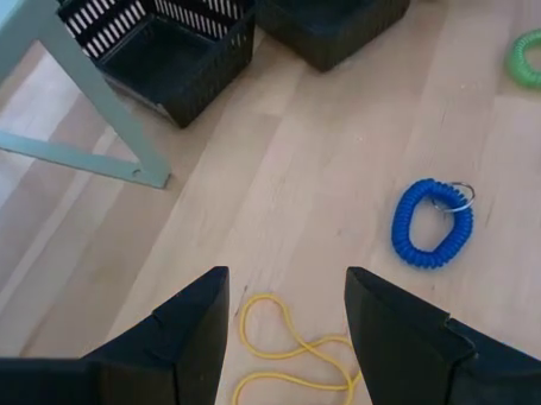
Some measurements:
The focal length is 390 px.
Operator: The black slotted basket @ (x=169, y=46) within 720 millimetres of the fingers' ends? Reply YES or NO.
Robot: YES.
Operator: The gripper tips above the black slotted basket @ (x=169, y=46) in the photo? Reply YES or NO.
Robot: NO.
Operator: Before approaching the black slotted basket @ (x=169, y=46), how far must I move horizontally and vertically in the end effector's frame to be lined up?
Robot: 85 millimetres left / 83 millimetres up.
